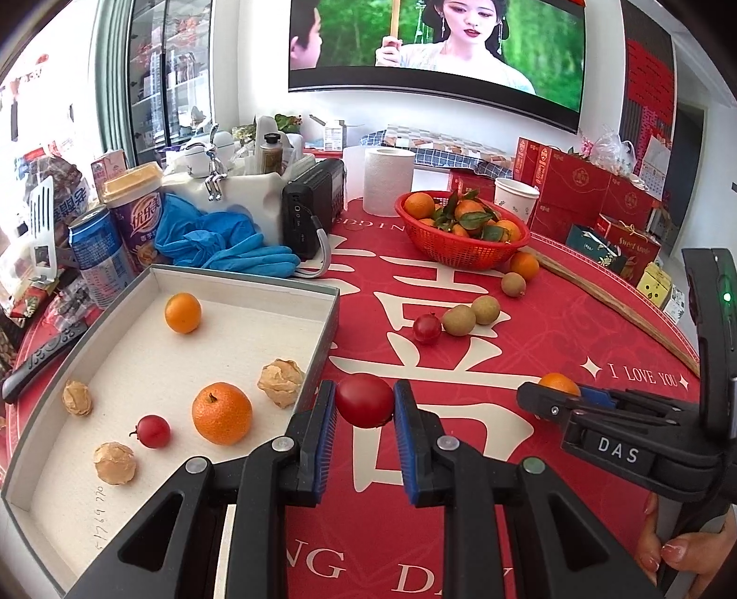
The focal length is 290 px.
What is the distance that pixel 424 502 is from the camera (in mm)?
60

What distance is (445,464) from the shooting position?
69 mm

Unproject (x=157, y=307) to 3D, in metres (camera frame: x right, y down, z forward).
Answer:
(-0.213, 0.005, 0.236)

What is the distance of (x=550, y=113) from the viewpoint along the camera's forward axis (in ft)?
4.117

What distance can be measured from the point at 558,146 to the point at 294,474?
2.139 m

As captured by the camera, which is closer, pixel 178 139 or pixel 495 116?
pixel 495 116

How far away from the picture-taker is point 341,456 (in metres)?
0.151

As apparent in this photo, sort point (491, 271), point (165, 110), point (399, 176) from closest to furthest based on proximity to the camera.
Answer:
point (491, 271) → point (399, 176) → point (165, 110)

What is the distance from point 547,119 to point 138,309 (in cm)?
206.9

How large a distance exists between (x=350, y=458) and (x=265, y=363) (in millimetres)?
94

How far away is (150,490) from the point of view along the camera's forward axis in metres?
0.108

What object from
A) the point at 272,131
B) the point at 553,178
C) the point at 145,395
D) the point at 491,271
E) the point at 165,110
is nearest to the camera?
the point at 145,395

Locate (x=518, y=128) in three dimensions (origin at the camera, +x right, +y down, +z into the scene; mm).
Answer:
(958, -1108, 1428)

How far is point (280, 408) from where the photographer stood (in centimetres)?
17.1

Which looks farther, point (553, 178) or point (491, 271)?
point (553, 178)

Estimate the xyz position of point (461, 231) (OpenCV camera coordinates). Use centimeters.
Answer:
(9.9, -7.4, 29.3)

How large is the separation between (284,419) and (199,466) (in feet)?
0.359

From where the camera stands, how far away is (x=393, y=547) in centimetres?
10.8

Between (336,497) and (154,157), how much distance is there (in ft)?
8.570

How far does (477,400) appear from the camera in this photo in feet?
0.606

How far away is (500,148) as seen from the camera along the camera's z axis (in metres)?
1.542

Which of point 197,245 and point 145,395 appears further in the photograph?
point 197,245

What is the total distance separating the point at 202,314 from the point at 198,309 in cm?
2.5
